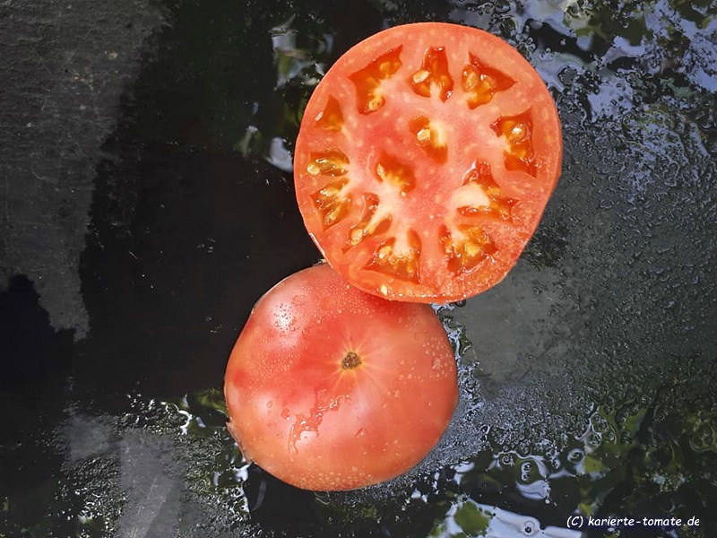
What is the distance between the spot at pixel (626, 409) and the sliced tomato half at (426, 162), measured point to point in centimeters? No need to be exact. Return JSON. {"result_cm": 14}
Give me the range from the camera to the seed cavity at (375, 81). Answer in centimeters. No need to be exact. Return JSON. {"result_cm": 29}
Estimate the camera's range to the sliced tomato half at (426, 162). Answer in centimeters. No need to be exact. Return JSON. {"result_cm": 29}
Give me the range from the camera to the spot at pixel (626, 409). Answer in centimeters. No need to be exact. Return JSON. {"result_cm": 36}
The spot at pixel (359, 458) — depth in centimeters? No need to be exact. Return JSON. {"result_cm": 30}
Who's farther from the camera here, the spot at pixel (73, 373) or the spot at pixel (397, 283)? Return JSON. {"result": "spot at pixel (73, 373)"}
